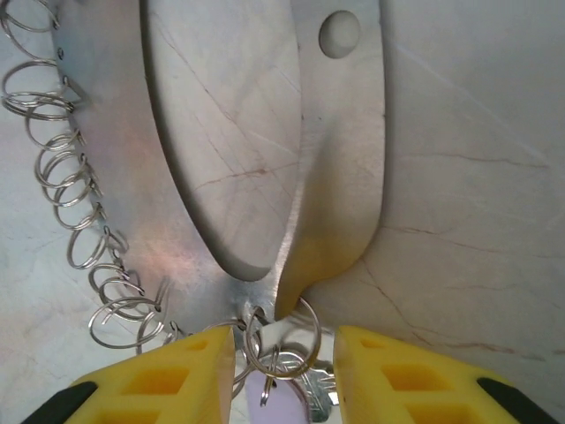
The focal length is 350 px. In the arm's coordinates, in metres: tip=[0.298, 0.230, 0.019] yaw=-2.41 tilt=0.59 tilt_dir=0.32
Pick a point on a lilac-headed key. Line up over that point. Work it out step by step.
Lilac-headed key: pixel (276, 399)
Spot straight below the gripper: (299, 328)
Gap right in the image ~ -0.008 m
Gap up in the image ~ -0.029 m
Image right, in the arm's axes = (cos(yaw), sin(yaw)) = (cos(-2.41), sin(-2.41)) = (-0.744, -0.668)
Image up, in the arm's axes = (-sin(yaw), cos(yaw)) = (0.668, -0.744)
Move = gap right * image right + gap up * image up = -0.008 * (-0.744, -0.668) + (-0.029) * (0.668, -0.744) = (-0.013, 0.027) m
Target = tip + move = (0.298, 0.230) + (-0.013, 0.027) = (0.285, 0.257) m
Length of the move = sqrt((-0.013)**2 + 0.027**2) = 0.030 m
Lined up before the move (within 0.02 m)? 0.030 >= 0.02, so no
